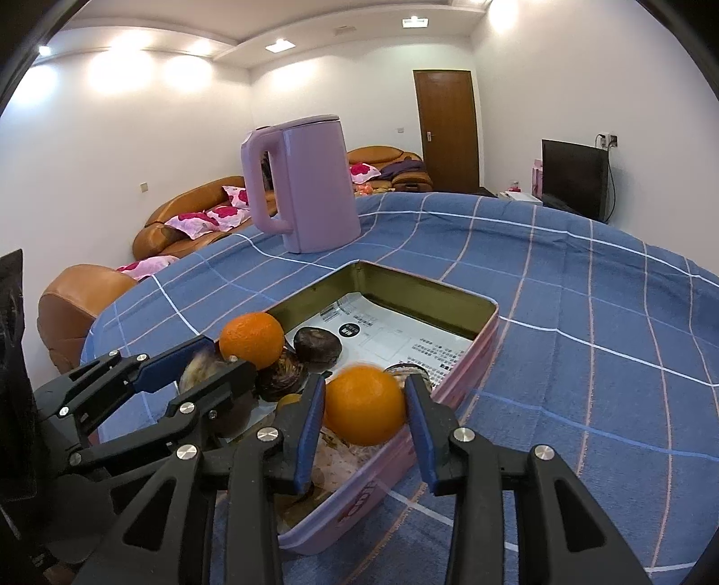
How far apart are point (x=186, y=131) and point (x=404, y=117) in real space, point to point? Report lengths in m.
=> 3.01 m
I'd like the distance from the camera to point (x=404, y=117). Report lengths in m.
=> 3.34 m
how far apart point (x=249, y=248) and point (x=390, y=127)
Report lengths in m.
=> 4.02 m
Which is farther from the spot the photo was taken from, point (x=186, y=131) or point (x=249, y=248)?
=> point (x=186, y=131)
